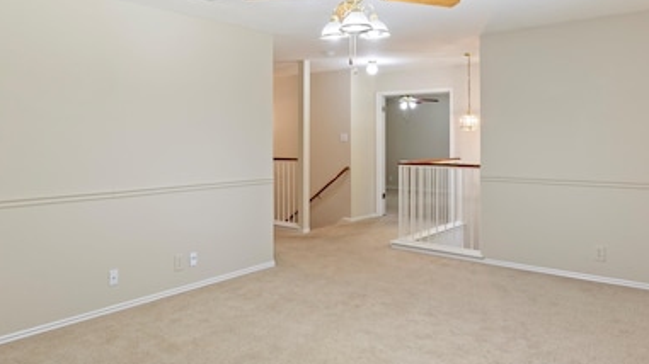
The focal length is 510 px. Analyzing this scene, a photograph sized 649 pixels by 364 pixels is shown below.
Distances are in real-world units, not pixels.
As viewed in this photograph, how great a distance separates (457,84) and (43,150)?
5837mm

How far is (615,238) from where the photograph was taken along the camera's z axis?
4.70 metres

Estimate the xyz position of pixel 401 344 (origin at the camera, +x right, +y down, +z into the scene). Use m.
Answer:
(0.47, 1.00, 3.30)

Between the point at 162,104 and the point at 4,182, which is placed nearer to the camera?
the point at 4,182

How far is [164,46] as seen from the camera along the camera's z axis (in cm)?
405

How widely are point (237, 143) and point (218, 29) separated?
1083 millimetres

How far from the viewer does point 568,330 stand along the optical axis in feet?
11.8

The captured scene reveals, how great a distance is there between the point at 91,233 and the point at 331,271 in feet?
7.49

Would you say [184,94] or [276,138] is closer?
[184,94]

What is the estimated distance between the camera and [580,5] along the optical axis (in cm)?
415

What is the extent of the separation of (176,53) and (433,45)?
120 inches

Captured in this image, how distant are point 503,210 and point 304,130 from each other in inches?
105

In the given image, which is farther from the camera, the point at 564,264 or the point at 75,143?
the point at 564,264

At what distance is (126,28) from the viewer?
12.3ft

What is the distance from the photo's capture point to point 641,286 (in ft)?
15.0

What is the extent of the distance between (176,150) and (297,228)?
3156 mm

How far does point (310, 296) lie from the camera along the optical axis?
423 centimetres

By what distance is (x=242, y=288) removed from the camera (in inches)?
174

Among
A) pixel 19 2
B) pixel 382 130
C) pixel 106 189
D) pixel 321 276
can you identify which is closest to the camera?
pixel 19 2

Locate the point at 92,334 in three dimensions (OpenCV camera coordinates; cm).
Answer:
(-154, 100, 337)

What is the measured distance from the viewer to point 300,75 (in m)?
6.75

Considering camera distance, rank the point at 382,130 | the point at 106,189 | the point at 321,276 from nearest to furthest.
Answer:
1. the point at 106,189
2. the point at 321,276
3. the point at 382,130

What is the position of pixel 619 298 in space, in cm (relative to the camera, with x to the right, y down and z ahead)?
(235, 92, 430)
